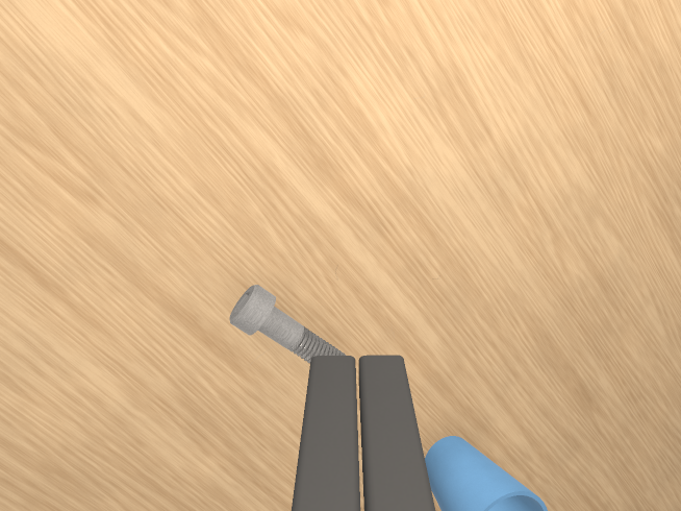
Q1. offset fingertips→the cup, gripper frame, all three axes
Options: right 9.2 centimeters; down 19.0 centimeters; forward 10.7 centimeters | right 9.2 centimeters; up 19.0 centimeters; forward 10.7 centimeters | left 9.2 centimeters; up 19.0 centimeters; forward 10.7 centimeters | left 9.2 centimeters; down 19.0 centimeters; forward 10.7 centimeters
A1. right 9.2 centimeters; down 19.0 centimeters; forward 10.7 centimeters

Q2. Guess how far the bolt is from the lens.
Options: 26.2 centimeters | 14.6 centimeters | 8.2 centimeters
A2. 26.2 centimeters

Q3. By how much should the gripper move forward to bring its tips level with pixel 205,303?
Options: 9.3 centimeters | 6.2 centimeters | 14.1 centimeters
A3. 14.1 centimeters

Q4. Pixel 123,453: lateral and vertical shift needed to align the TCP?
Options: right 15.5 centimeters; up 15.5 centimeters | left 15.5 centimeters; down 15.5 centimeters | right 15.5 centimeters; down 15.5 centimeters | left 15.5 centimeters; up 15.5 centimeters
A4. left 15.5 centimeters; down 15.5 centimeters

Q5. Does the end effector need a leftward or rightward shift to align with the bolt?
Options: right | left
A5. left

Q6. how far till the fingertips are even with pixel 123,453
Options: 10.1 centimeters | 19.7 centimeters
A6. 10.1 centimeters

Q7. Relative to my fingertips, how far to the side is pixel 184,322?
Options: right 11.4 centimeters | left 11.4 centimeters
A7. left 11.4 centimeters

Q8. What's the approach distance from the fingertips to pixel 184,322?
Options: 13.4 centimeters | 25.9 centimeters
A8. 13.4 centimeters

